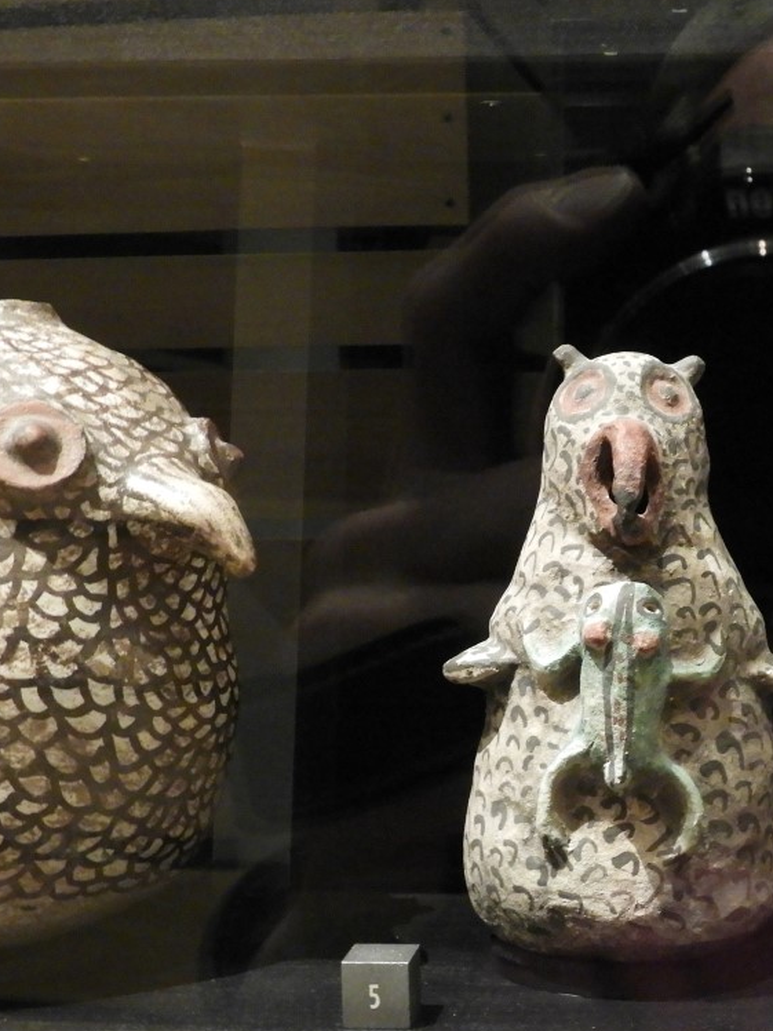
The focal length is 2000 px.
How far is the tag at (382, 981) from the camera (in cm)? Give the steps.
Edges: (382, 943), (382, 1030)
Actual size: about 2.6 cm
Size in pixels = 1030 - 943 = 87 px
Depth = focal length * actual size / size in pixels = 2000 * 2.6 / 87 = 59.8 cm
